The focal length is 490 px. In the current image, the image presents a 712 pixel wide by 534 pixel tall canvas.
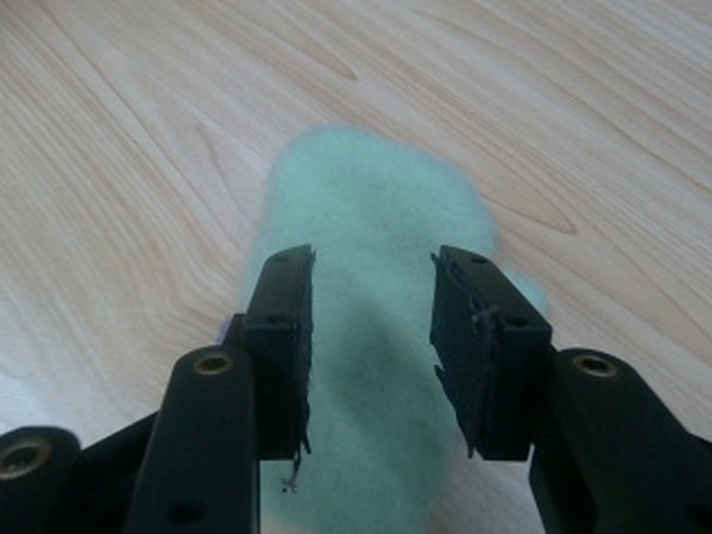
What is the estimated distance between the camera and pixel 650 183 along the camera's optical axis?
178mm

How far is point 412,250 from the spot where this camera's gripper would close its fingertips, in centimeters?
1.8

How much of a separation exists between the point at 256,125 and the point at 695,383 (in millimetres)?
163

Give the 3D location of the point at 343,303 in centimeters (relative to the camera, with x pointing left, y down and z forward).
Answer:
(0.3, 0.9, 11.6)

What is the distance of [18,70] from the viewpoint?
176mm

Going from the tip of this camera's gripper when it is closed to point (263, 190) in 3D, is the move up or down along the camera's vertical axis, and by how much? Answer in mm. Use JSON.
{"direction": "up", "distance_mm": 33}

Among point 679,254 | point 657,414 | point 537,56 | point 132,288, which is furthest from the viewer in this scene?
point 537,56

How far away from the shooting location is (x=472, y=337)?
2.96 inches

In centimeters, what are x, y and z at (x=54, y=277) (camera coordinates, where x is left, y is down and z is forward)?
(9.4, 0.3, 14.4)

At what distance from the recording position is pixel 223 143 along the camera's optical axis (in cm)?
17.0

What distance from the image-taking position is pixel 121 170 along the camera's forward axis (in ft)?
0.532

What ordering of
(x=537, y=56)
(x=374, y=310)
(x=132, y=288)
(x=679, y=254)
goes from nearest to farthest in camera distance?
1. (x=374, y=310)
2. (x=132, y=288)
3. (x=679, y=254)
4. (x=537, y=56)

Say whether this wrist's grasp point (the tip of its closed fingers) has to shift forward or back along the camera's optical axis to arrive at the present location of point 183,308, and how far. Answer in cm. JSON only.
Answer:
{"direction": "forward", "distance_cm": 3.2}

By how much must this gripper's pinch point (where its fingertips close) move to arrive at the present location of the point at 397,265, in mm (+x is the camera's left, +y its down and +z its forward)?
(-8, -7, 7)

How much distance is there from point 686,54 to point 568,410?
0.211 meters

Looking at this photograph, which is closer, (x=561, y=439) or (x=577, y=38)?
(x=561, y=439)

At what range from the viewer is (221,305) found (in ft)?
0.477

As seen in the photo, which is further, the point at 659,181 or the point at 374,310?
the point at 659,181

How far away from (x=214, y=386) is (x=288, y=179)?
0.116 metres

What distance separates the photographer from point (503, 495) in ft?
0.430

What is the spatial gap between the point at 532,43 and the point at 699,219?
9.3 centimetres

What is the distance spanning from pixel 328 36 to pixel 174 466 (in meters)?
0.187

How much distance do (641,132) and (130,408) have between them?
0.658ft

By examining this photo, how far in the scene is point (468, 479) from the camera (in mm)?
132

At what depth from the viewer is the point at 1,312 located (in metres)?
0.139

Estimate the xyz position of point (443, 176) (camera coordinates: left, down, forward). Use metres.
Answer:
(-0.027, -0.028, 0.151)

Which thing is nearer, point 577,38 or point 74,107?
point 74,107
